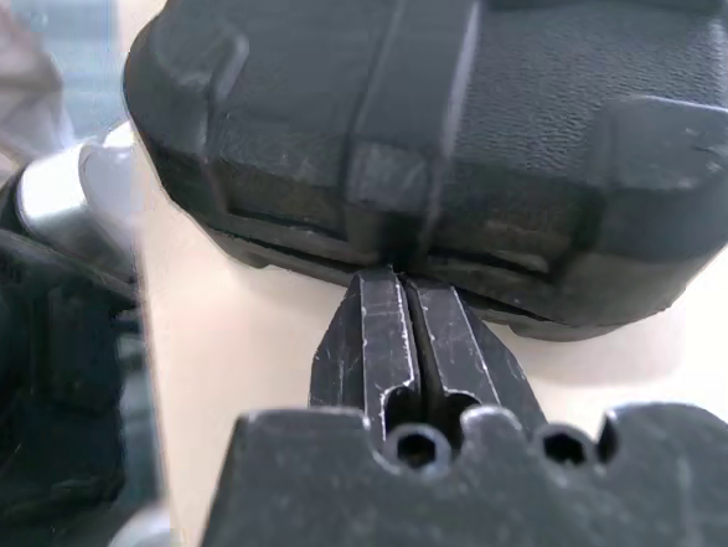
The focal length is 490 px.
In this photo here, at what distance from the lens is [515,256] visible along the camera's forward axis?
8.9 cm

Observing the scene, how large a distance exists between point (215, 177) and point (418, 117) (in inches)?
1.54

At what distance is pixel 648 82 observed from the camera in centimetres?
8.2

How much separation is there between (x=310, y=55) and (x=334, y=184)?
0.088 ft

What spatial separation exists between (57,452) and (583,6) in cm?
25.7

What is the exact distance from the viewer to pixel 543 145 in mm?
80

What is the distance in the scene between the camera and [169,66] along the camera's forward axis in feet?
0.31

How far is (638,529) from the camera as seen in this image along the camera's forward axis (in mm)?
43

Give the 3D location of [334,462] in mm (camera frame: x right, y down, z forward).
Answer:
(-3, 19, 50)

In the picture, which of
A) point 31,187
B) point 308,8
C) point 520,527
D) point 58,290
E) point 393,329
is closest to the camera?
point 520,527

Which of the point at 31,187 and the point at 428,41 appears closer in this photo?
the point at 428,41

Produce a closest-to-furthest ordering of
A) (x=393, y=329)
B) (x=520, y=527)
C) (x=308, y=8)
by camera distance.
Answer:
(x=520, y=527) < (x=393, y=329) < (x=308, y=8)

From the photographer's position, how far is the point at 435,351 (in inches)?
2.68

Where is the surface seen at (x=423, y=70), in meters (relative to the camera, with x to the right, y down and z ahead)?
(0.010, -0.036, 0.085)

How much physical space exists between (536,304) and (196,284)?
92mm

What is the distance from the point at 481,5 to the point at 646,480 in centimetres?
7.8

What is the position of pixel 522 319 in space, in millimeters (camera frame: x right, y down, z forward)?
(33, 9, 102)

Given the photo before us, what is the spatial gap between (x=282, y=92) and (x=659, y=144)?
0.07 m

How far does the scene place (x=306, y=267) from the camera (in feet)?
0.36

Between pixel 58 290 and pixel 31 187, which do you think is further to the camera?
pixel 31 187

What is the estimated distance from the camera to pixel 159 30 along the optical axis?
0.10 metres

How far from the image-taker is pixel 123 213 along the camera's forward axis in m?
0.32
